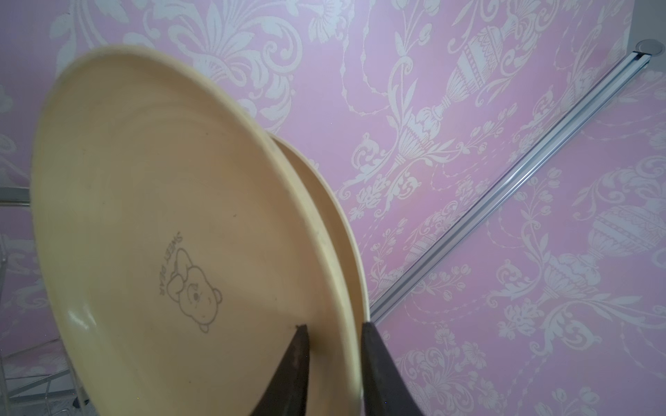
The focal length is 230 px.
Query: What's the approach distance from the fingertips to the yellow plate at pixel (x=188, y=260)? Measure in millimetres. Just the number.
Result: 40
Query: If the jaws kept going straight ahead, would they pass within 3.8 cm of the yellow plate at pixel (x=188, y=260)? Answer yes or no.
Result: No.
